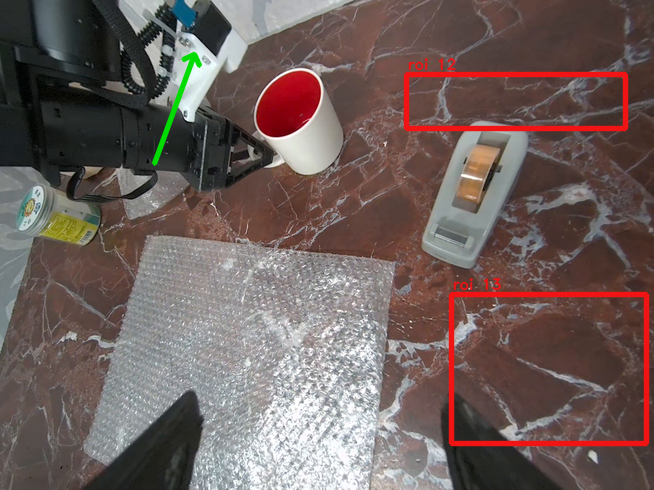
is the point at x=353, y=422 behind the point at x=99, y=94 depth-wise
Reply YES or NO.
YES.

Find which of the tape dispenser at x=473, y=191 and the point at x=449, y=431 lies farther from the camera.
tape dispenser at x=473, y=191

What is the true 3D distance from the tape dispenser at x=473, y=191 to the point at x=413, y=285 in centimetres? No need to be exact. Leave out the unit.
10

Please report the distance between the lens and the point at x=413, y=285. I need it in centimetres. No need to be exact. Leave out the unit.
29

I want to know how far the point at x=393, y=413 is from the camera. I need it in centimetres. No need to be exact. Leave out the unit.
26

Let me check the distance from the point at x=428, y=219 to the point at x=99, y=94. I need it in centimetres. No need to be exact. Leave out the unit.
31

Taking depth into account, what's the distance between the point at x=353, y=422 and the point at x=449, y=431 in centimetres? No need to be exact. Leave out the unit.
21

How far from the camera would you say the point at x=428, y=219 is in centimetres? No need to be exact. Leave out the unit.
30

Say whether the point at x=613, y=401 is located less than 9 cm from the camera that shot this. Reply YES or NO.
NO.

